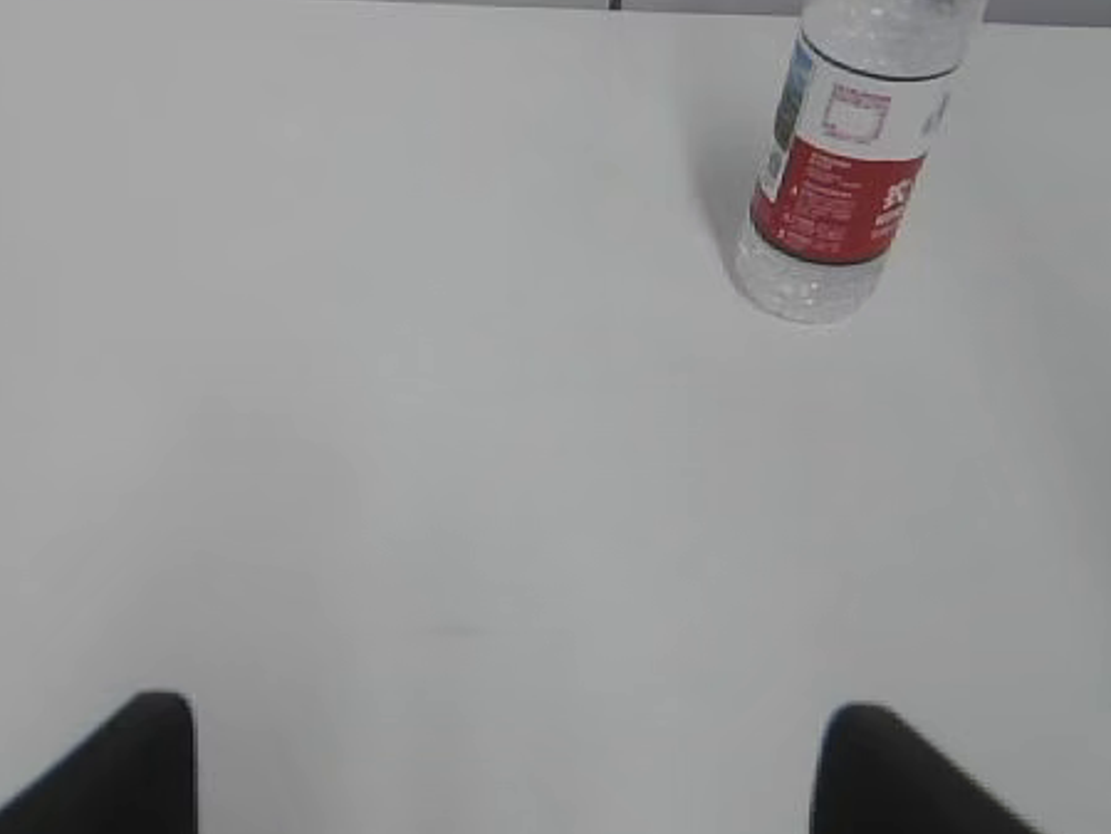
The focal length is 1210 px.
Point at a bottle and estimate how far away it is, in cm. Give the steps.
Position in the image: (894, 11)
Edge pixels: (793, 65), (940, 122)
Span in the image = √((940 − 793)² + (122 − 65)²) = 158 px
True span ≈ 5.9 cm
Distance from the camera = focal length × true span ÷ span in the image = 1210 × 5.9 ÷ 158 = 45.2 cm
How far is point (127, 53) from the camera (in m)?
0.64
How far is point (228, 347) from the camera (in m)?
0.49
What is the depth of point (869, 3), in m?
0.42
